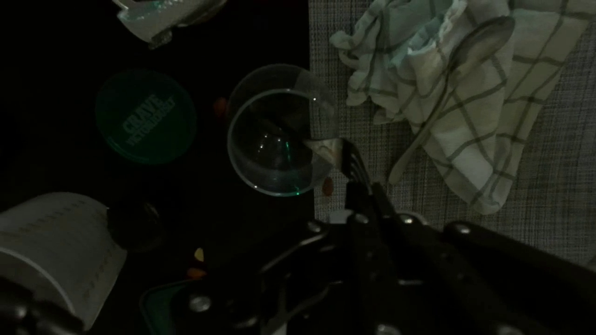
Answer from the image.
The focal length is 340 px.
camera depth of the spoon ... 29cm
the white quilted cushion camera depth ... not in the image
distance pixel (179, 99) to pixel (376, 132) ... 18cm
